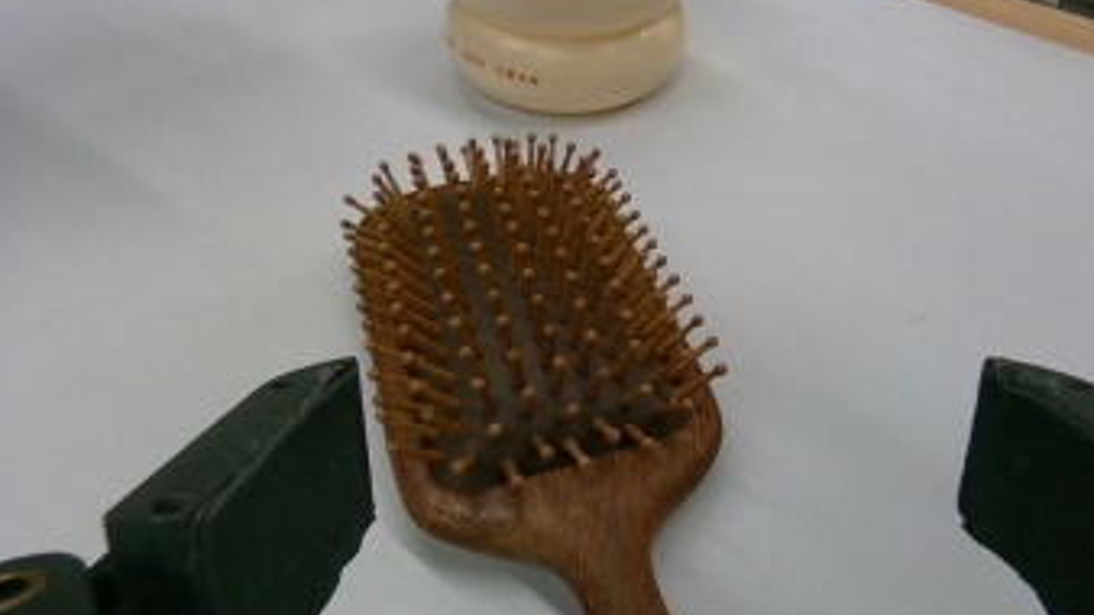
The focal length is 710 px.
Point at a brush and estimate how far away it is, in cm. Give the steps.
Pixel: (532, 331)
Opposite edges: (395, 474), (719, 412)
Size in the image = √((719 − 395)² + (474 − 412)²) = 330 px
Actual size ≈ 8.1 cm
Distance = focal length × actual size ÷ size in the image = 710 × 8.1 ÷ 330 = 17.4 cm
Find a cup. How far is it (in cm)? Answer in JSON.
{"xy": [564, 21], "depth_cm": 25.6}
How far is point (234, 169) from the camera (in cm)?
26.2
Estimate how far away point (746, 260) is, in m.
0.238
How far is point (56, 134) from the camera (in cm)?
27.3
